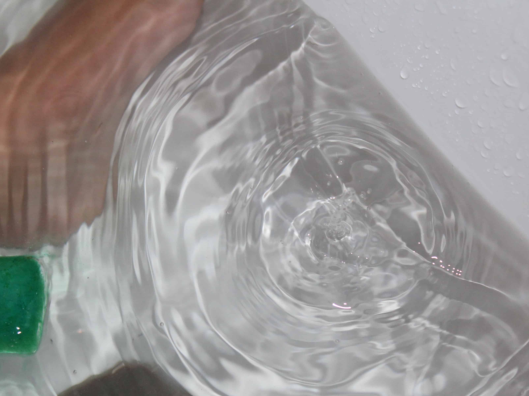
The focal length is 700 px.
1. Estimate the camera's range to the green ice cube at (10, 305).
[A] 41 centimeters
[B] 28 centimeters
B
